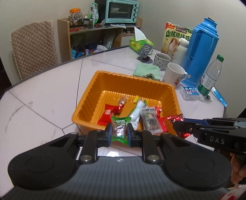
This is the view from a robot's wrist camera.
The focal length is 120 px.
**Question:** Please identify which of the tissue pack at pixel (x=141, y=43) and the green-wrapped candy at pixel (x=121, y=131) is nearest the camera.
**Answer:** green-wrapped candy

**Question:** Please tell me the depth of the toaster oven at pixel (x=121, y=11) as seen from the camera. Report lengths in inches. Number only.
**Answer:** 40.0

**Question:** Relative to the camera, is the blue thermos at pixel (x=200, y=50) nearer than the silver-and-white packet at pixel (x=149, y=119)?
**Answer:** No.

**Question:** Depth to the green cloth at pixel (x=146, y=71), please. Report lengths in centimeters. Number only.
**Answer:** 48.3

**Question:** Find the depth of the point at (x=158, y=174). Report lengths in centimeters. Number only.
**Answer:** 4.6

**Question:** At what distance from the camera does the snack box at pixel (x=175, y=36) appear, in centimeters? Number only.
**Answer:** 54.5

